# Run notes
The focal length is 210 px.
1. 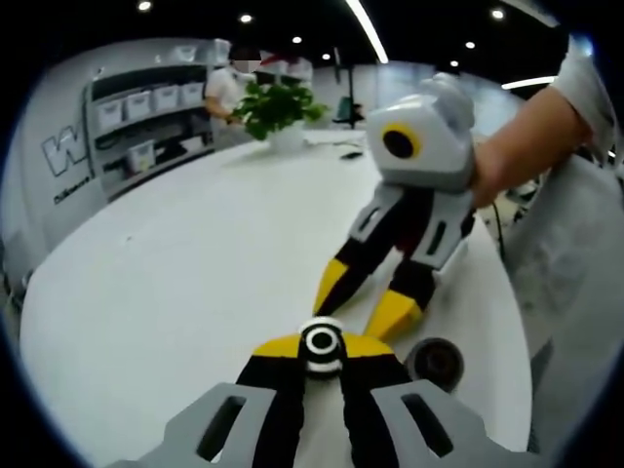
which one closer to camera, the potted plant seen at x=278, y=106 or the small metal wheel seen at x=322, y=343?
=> The small metal wheel.
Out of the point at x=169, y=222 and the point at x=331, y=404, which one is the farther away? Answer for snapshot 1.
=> The point at x=169, y=222.
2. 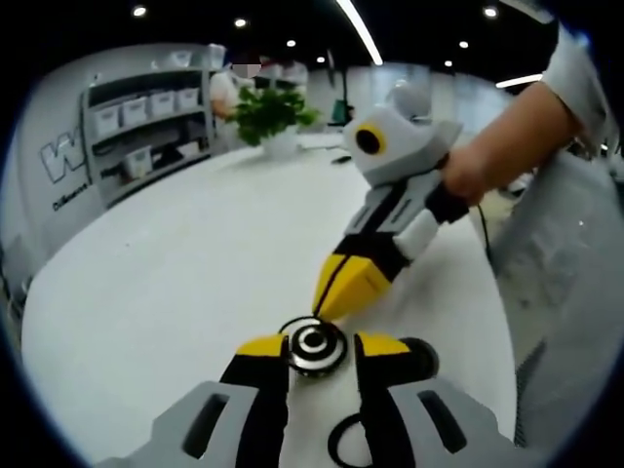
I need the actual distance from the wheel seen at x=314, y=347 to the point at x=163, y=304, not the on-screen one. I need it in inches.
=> About 6.9 inches.
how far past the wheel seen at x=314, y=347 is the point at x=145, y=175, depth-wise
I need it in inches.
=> About 52.7 inches.
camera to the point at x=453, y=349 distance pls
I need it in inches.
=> About 4.9 inches.
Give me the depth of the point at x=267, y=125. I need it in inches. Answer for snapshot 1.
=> About 25.8 inches.
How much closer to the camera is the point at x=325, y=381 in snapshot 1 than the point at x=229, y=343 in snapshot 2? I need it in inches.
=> 1.3 inches.
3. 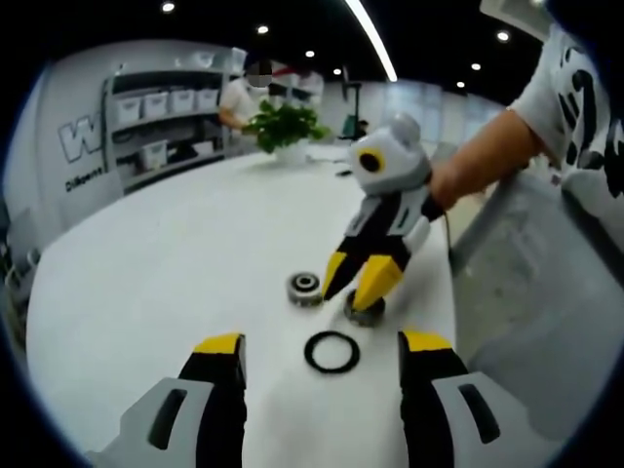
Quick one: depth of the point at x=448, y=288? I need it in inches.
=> About 9.3 inches.
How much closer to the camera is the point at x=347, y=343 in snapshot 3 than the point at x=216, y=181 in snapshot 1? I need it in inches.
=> 12.9 inches.
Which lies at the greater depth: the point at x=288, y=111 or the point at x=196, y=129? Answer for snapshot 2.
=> The point at x=196, y=129.
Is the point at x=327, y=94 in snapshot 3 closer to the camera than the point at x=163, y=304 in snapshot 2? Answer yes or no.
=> No.
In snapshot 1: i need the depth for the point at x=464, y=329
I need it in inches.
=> About 5.1 inches.
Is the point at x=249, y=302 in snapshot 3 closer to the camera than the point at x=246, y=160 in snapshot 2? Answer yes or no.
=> Yes.
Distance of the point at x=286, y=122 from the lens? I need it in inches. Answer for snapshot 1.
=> About 25.5 inches.
